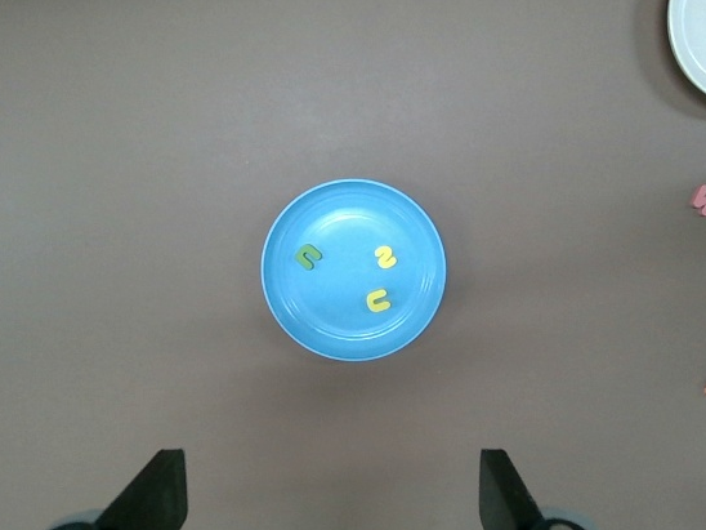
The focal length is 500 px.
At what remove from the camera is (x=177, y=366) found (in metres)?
0.577

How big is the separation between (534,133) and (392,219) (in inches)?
7.12

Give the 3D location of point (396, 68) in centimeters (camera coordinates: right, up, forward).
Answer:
(4.6, 20.8, 53.1)

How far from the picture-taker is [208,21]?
52.6 cm

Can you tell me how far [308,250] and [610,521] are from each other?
497 mm

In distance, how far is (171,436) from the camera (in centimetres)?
58.8

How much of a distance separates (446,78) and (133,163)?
35.0 centimetres

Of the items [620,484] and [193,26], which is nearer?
[193,26]

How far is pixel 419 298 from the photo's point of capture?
55.0 cm

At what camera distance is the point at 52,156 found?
0.546 m

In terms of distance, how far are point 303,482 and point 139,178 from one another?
397 mm

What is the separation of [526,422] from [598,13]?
0.461 m

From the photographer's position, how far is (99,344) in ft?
1.884

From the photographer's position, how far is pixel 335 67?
53.1cm

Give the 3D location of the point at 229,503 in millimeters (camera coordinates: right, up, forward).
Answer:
(-148, -288, 599)

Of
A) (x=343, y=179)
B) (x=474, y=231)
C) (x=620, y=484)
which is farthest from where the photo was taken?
(x=620, y=484)

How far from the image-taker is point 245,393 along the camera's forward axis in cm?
58.0

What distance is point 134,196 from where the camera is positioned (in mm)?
551

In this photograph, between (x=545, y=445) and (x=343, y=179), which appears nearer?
(x=343, y=179)

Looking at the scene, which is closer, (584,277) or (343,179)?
(343,179)

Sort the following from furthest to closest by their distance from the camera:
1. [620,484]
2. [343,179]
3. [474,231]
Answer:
[620,484]
[474,231]
[343,179]

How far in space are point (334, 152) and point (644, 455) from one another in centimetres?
51.5

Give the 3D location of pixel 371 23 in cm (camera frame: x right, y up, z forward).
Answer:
(2.0, 25.3, 52.5)
